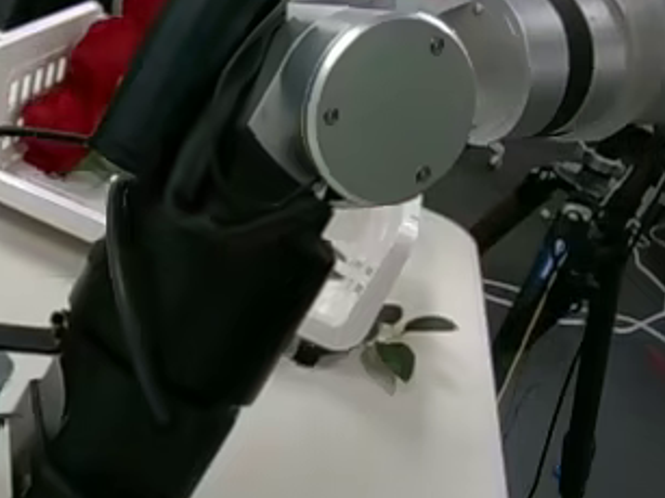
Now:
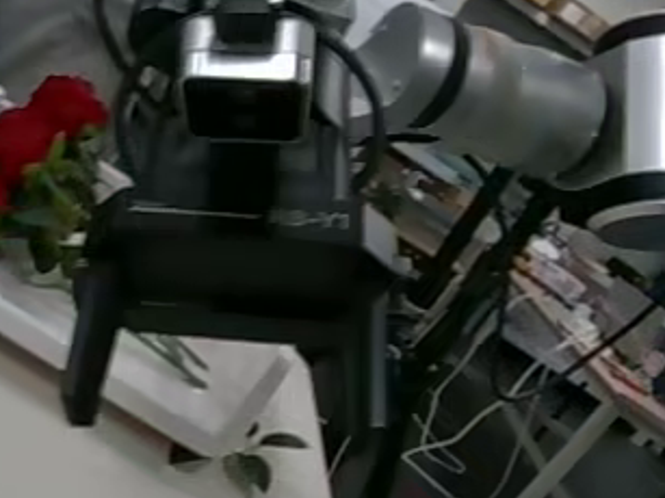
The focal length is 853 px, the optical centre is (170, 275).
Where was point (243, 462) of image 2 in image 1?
[384, 351]
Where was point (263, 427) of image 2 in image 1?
[407, 313]
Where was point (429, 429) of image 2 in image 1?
out of view
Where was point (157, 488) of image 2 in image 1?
[281, 387]
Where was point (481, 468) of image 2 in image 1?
out of view
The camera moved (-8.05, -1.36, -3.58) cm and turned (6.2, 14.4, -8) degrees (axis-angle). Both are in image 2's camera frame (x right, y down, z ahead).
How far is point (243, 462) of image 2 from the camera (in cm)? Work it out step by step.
In image 1: (384, 351)
Lens distortion: small
Without the rotation = (384, 351) rotated by (-6.2, -14.4, 8) degrees = (149, 456)
Parallax in x = 149 − 243 = -94 px
Pixels from centre = 149 − 170 = -21 px
Depth = (focal length × move right − pixels from centre × move ahead) ÷ parallax = (853 × (-8.05) − (-21) × (-3.58)) ÷ (-94) = (-6866.65 − 75.18) ÷ (-94) = -6941.83 ÷ (-94) = 73.8 cm
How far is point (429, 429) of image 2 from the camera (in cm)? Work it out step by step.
In image 1: out of view, so can't triangulate
Estimated depth ≈ 345.2 cm
